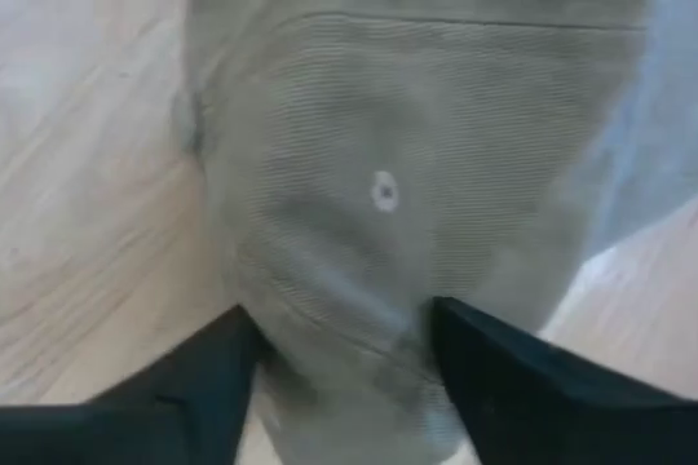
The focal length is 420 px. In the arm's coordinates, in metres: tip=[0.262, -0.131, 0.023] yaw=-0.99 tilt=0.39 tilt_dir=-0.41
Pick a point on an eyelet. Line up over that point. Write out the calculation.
Eyelet: pixel (384, 191)
Where the gripper would land: (342, 310)
Offset right in the image ≈ 0.010 m
Offset up in the image ≈ 0.030 m
Image right, in the arm's axes = (cos(yaw), sin(yaw)) = (cos(-0.99), sin(-0.99)) = (0.549, -0.836)
Image up, in the arm's axes = (-sin(yaw), cos(yaw)) = (0.836, 0.549)
Move = offset right · image right + offset up · image up = 0.010 · (0.549, -0.836) + 0.030 · (0.836, 0.549) = (0.031, 0.008) m
Goal = tip + move = (0.262, -0.131) + (0.031, 0.008) = (0.293, -0.123) m
Distance to move = √(0.031² + 0.008²) = 0.032 m
Already lined up (within 0.02 m)? 0.032 ≥ 0.02, so no
